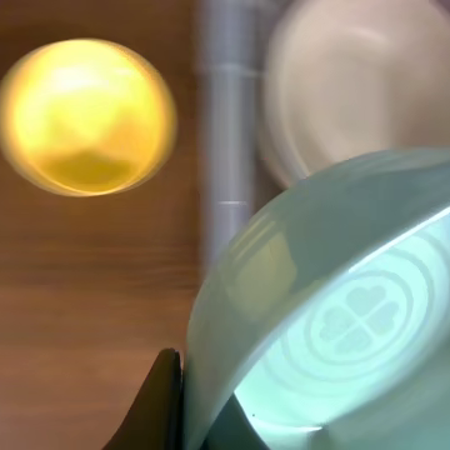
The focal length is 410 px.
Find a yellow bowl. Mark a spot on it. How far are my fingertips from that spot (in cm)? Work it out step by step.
Where the fingertips would meet: pixel (185, 370), depth ≈ 9.5 cm
Yellow bowl: pixel (84, 106), depth ≈ 34.6 cm
Ahead = object depth - fingertip depth = 34.6 - 9.5 = 25.1 cm
Right of the fingertips ≈ -8.9 cm
Down from the fingertips ≈ -13.6 cm
Straight-line distance = √(ahead² + right² + down²) = √(25.1² + (-8.9)² + (-13.6)²) = 29.9 cm
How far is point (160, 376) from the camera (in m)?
0.077
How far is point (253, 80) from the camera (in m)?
0.385
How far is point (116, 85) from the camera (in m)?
0.347
